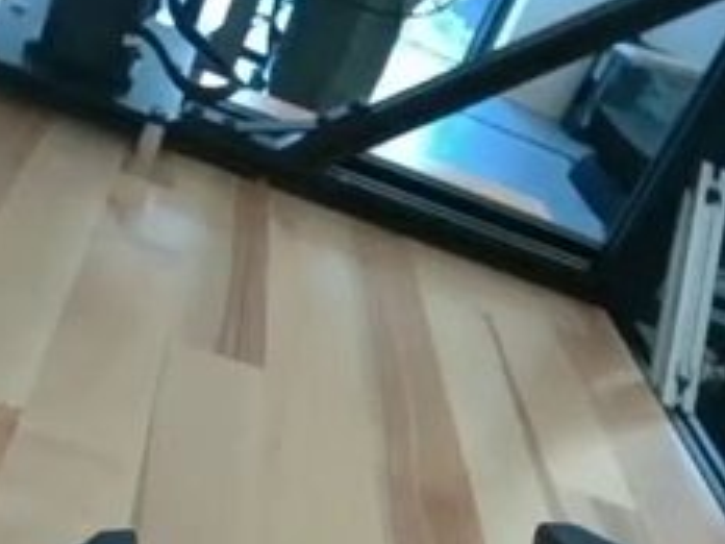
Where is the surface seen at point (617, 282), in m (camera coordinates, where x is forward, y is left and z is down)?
(0.662, -0.157, 0.009)

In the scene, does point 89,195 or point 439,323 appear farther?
point 439,323

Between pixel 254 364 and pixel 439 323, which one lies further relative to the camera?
pixel 439 323

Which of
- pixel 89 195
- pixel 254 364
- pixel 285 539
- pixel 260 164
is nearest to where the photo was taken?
pixel 285 539

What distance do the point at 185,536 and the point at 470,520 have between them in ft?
0.41

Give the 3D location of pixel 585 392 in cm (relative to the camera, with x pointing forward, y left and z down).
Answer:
(54.4, -11.5, 6.4)

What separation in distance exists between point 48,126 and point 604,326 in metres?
0.35

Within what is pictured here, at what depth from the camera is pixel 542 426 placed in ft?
1.59

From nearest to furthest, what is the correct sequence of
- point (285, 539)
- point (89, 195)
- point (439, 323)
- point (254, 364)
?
point (285, 539)
point (254, 364)
point (89, 195)
point (439, 323)

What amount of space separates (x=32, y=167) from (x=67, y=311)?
13.4 centimetres

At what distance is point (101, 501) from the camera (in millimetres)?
307

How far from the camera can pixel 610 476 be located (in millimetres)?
472

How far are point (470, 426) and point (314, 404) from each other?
0.263 feet

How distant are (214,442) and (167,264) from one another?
0.435 feet

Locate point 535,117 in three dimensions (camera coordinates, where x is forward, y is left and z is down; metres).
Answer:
(3.886, -0.615, -0.551)

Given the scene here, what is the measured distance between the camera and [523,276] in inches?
25.91

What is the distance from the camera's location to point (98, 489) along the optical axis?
31.0 cm

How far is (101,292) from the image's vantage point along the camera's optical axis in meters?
0.42

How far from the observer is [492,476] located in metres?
0.42

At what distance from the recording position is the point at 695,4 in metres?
0.60

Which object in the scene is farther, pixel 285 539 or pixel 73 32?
pixel 73 32

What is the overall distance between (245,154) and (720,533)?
1.084ft

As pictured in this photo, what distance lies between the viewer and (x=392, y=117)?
61.4 centimetres
